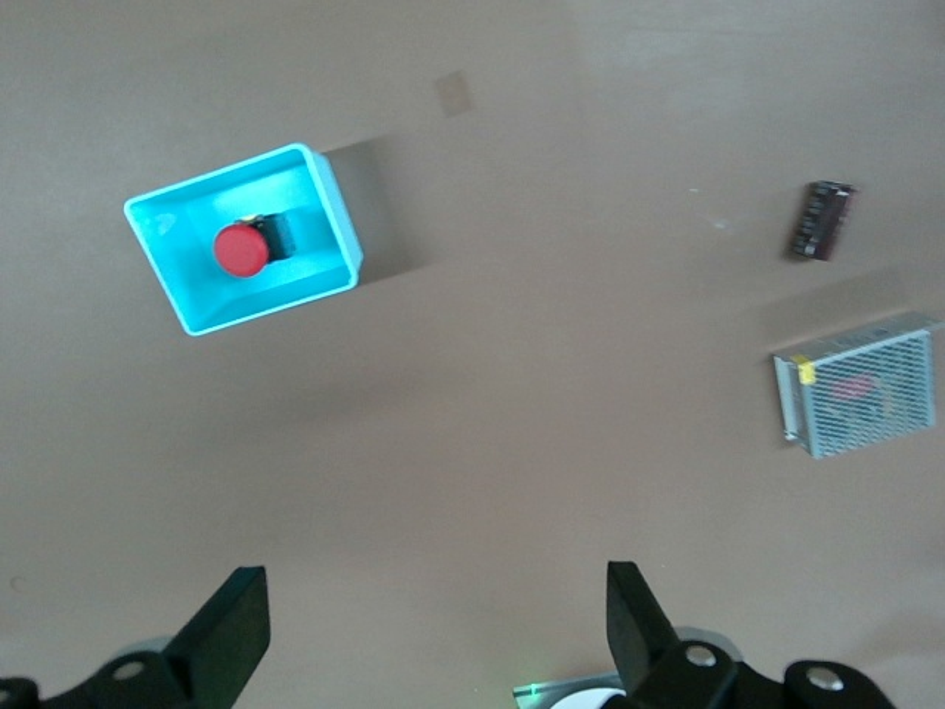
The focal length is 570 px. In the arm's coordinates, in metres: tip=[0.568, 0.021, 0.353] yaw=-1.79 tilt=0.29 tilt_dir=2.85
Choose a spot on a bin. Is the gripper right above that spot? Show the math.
Bin: at (194, 288)
Spot straight below the gripper: (471, 280)
Error right in the image ≈ -0.223 m
Error up in the image ≈ 0.010 m
Image right, in the arm's axes = (cos(yaw), sin(yaw)) = (cos(-1.79), sin(-1.79)) = (-0.217, -0.976)
Image up, in the arm's axes = (-sin(yaw), cos(yaw)) = (0.976, -0.217)
Move = error right × image right + error up × image up = -0.223 × (-0.217, -0.976) + 0.010 × (0.976, -0.217) = (0.058, 0.215) m
Target = tip + move = (0.568, 0.021) + (0.058, 0.215) = (0.626, 0.236) m
Distance to move = √(0.058² + 0.215²) = 0.223 m
Lined up (within 0.02 m)? 0.223 ≥ 0.02, so no
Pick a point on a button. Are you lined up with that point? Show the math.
Button: at (242, 251)
Spot straight below the gripper: (471, 280)
Error right in the image ≈ -0.165 m
Error up in the image ≈ 0.044 m
Image right, in the arm's axes = (cos(yaw), sin(yaw)) = (cos(-1.79), sin(-1.79)) = (-0.217, -0.976)
Image up, in the arm's axes = (-sin(yaw), cos(yaw)) = (0.976, -0.217)
Move = error right × image right + error up × image up = -0.165 × (-0.217, -0.976) + 0.044 × (0.976, -0.217) = (0.079, 0.151) m
Target = tip + move = (0.568, 0.021) + (0.079, 0.151) = (0.647, 0.172) m
Distance to move = √(0.079² + 0.151²) = 0.170 m
Lined up (within 0.02 m)? 0.170 ≥ 0.02, so no
